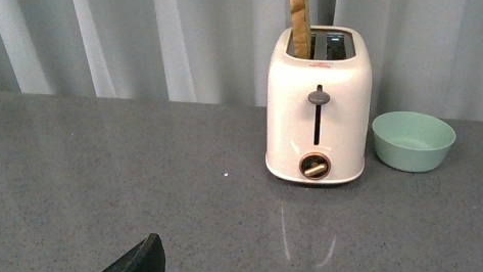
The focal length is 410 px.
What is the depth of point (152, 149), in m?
0.636
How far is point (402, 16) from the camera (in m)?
0.666
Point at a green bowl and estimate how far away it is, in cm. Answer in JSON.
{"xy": [403, 151], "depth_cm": 55.6}
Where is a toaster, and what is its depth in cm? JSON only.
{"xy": [318, 95], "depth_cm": 45.1}
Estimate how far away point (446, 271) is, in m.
0.422
